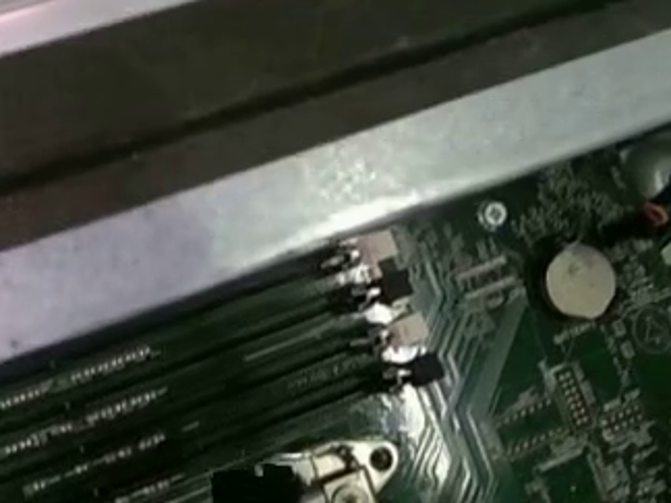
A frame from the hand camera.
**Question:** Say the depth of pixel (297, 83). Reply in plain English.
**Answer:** The image puts pixel (297, 83) at a depth of 0.054 meters.

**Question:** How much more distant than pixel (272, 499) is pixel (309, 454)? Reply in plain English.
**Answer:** The depth of pixel (309, 454) minus the depth of pixel (272, 499) comes out to 0.069 meters.

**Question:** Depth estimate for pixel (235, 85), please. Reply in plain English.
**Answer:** Pixel (235, 85) is at a depth of 0.053 meters.

